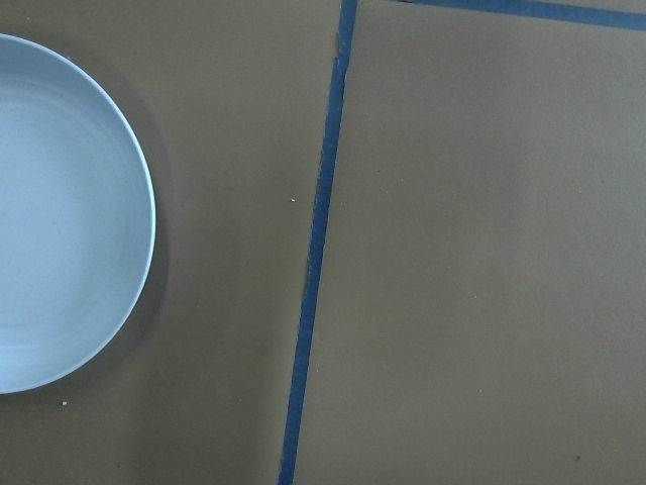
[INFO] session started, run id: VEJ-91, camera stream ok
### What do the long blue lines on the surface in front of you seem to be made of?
Adhesive tape

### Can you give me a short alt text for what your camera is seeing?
A pale round dish at the left of a brownish-grey surface marked with blue lines.

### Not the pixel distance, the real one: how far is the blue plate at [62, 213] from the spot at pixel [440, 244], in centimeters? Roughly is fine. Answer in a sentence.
My estimate is 25 cm.

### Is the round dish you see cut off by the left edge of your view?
Yes, it is.

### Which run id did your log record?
VEJ-91

